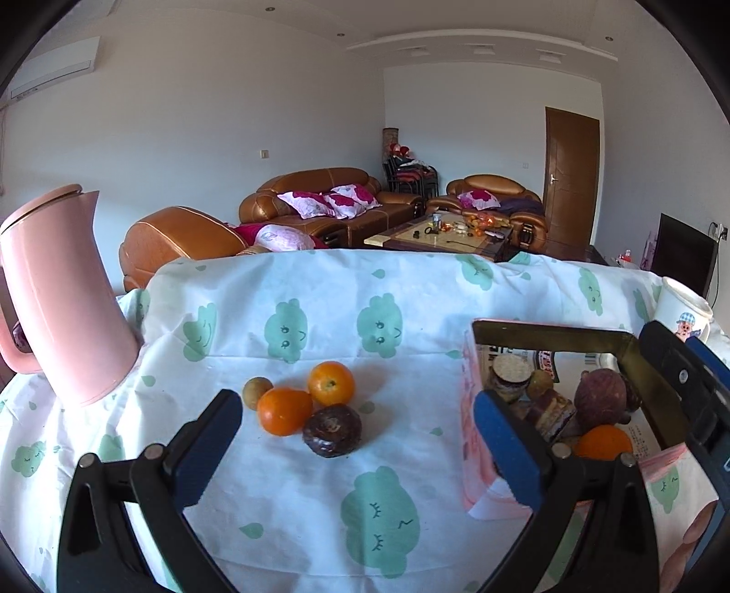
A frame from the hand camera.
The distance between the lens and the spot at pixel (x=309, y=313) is 28 centimeters.
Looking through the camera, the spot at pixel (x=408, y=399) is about 21 centimeters away.
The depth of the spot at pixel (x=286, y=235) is 128 centimeters.
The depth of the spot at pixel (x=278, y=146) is 248 centimeters.
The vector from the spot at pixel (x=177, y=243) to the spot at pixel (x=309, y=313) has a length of 97 centimeters.
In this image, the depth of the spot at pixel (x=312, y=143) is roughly 284 centimeters.
